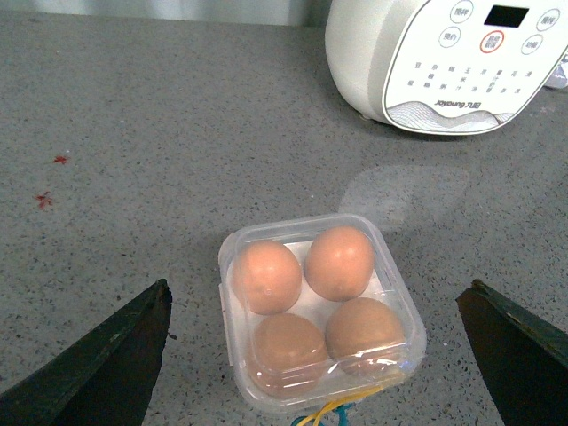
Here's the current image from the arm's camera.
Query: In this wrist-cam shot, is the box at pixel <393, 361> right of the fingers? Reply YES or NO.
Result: YES
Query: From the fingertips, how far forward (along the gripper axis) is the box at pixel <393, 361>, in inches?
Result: 1.4 inches
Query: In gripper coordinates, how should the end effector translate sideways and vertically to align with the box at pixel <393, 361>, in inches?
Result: 1.8 inches right, 3.0 inches down
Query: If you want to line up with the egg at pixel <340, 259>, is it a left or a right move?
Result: right
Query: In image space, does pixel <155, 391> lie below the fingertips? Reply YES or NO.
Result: YES
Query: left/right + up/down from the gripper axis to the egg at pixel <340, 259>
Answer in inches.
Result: 1.0 inches right, 2.1 inches down
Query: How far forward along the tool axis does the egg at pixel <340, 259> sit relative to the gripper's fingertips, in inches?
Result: 3.5 inches
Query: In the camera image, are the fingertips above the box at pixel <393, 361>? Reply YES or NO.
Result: YES
